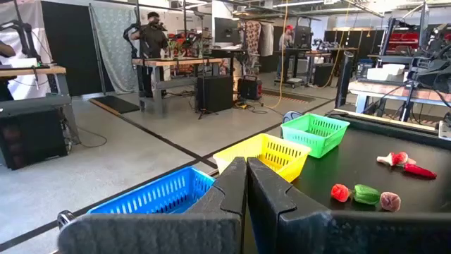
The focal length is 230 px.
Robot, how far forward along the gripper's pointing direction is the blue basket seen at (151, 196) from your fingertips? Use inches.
6.5
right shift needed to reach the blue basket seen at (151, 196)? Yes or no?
no
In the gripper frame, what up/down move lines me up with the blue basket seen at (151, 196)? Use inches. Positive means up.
-5.5
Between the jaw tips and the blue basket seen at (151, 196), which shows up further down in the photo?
the blue basket seen at (151, 196)
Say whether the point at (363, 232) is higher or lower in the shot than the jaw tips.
lower
